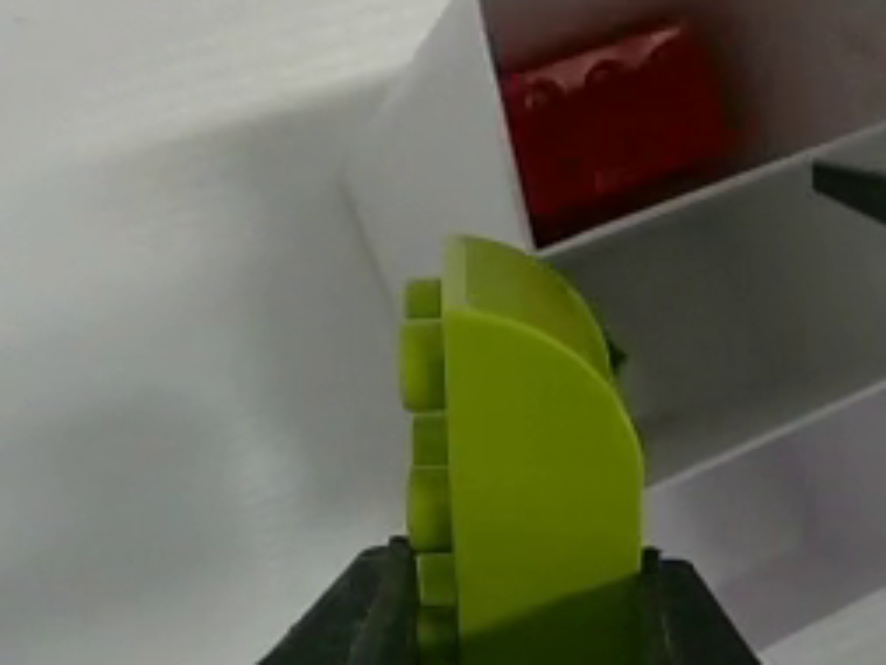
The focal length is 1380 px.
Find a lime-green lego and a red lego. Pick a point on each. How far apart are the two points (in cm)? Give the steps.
Lime-green lego: pixel (523, 435), depth ≈ 13.9 cm
Red lego: pixel (618, 120), depth ≈ 32.7 cm
Difference in the image plane ≈ 7.3 cm
Depth difference = 32.7 - 13.9 = 18.8 cm
Straight-line distance = √(difference in the image plane² + depth difference²) = √(7.3² + 18.8²) = 20.2 cm
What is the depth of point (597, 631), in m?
0.146
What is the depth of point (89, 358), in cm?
32.0
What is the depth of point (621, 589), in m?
0.145
